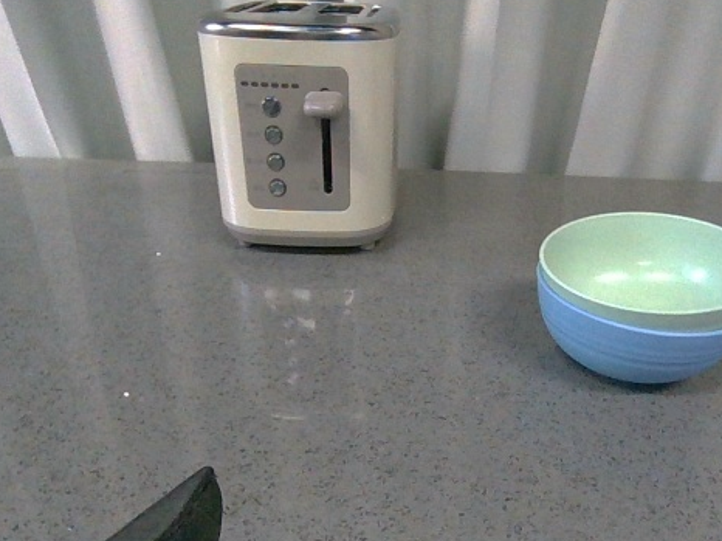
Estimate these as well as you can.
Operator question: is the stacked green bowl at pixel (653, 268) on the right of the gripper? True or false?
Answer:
True.
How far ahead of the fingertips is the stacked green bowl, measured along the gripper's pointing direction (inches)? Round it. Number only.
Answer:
13
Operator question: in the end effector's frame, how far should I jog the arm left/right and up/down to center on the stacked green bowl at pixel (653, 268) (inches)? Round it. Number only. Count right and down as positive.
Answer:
(6, 4)
